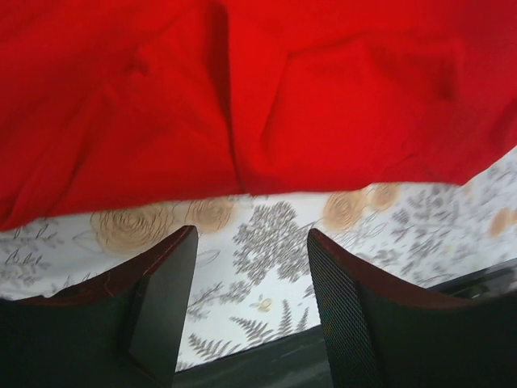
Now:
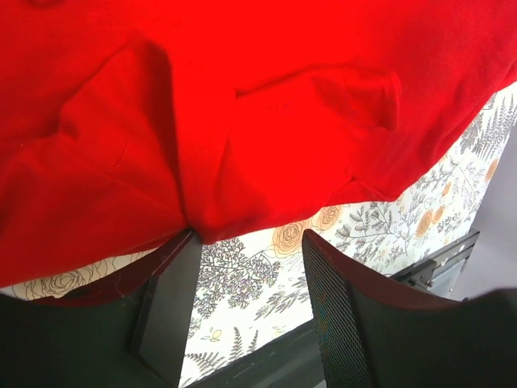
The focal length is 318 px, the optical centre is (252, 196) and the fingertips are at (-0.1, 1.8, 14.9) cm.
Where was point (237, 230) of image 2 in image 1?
[284, 186]
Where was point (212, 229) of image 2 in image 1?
[259, 181]
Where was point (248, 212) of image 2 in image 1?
[295, 169]
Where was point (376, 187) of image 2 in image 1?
[439, 168]
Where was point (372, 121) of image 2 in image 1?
[432, 92]
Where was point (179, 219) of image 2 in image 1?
[231, 164]
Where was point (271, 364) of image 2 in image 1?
[321, 352]
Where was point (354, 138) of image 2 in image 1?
[411, 109]
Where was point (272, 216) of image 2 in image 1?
[319, 177]
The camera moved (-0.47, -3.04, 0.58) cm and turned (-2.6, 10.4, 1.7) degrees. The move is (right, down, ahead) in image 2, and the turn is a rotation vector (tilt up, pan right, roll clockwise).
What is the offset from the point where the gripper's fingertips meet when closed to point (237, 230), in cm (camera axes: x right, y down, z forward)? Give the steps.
Same point in image 1: (284, 186)
Lens distortion: small
Corrected for the turn = (284, 186) rotated by (2.6, -10.4, -1.7) degrees = (226, 171)
Parallax in y = 171 - 230 = -59 px
Pixels from centre = 171 - 196 = -25 px
Depth = (focal length * move down - pixels from centre * move ahead) / parallax = (318 * (-3.04) - (-25) * 0.58) / (-59) = (-966.72 - (-14.5)) / (-59) = -952.22 / (-59) = 16.1 cm
Right of the camera = (x - centre x) * depth / focal length = (237 - 252) * 16.1 / 318 = -0.8 cm
Down from the camera = (y - centre y) * depth / focal length = (230 - 196) * 16.1 / 318 = 1.7 cm
From the fingertips = (right, down, depth) - fingertips = (-0.8, 1.7, 16.1) - (-0.1, 1.8, 14.9) = (-0.7, -0.1, 1.2) cm
Is that point where the fingertips would close? maybe
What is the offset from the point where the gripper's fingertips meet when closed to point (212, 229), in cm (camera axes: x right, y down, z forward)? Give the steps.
Same point in image 1: (259, 181)
Lens distortion: small
Corrected for the turn = (259, 181) rotated by (2.6, -10.4, -1.7) degrees = (200, 167)
Parallax in y = 167 - 229 = -62 px
Pixels from centre = 167 - 196 = -29 px
Depth = (focal length * move down - pixels from centre * move ahead) / parallax = (318 * (-3.04) - (-29) * 0.58) / (-62) = (-966.72 - (-16.82)) / (-62) = -949.9 / (-62) = 15.3 cm
Right of the camera = (x - centre x) * depth / focal length = (212 - 252) * 15.3 / 318 = -1.9 cm
Down from the camera = (y - centre y) * depth / focal length = (229 - 196) * 15.3 / 318 = 1.6 cm
From the fingertips = (right, down, depth) - fingertips = (-1.9, 1.6, 15.3) - (-0.1, 1.8, 14.9) = (-1.8, -0.2, 0.4) cm
Is that point where the fingertips would close? yes
